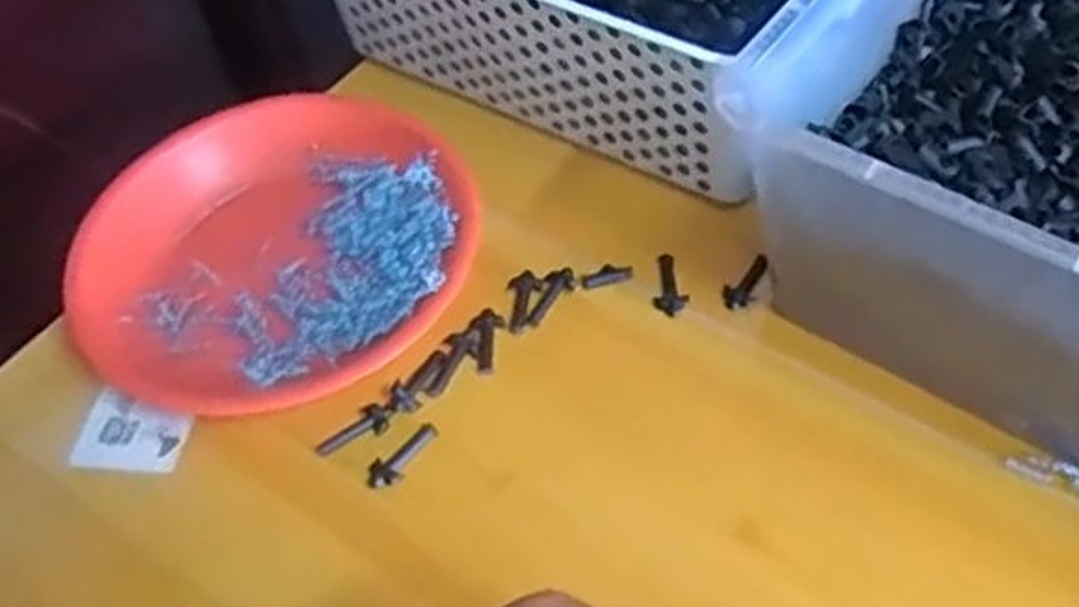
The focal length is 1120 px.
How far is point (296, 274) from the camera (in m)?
0.55
